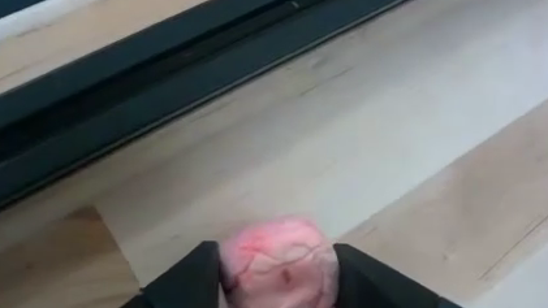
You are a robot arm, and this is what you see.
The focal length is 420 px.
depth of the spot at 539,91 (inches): 6.7
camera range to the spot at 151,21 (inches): 4.8
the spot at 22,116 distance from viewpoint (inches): 4.1
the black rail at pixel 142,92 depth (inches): 4.7
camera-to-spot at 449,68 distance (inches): 6.2
